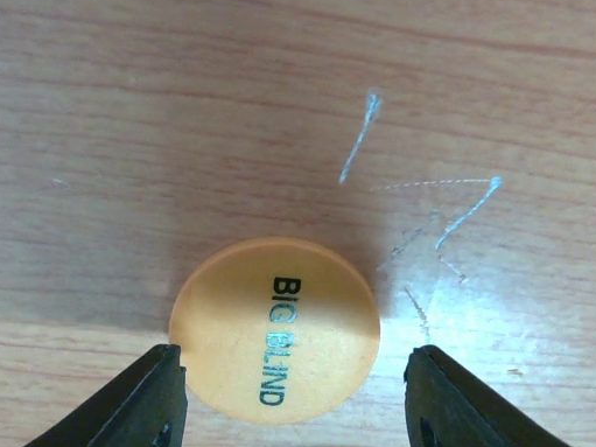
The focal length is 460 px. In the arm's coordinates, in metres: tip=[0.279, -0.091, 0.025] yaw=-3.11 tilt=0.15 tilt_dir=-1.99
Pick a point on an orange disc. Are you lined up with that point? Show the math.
Orange disc: pixel (274, 323)
Spot straight below the gripper: (294, 357)
Gap right in the picture ≈ -0.004 m
Gap up in the picture ≈ 0.009 m
Picture right, in the arm's axes = (cos(yaw), sin(yaw)) = (cos(-3.11), sin(-3.11)) = (-1.000, -0.032)
Picture up, in the arm's axes = (-sin(yaw), cos(yaw)) = (0.032, -1.000)
Move = gap right * picture right + gap up * picture up = -0.004 * (-1.000, -0.032) + 0.009 * (0.032, -1.000) = (0.004, -0.009) m
New position = tip + move = (0.279, -0.091) + (0.004, -0.009) = (0.283, -0.100) m
Distance to move = sqrt(0.004^2 + (-0.009)^2) = 0.010 m
Lined up (within 0.02 m)? 0.010 < 0.02, so yes
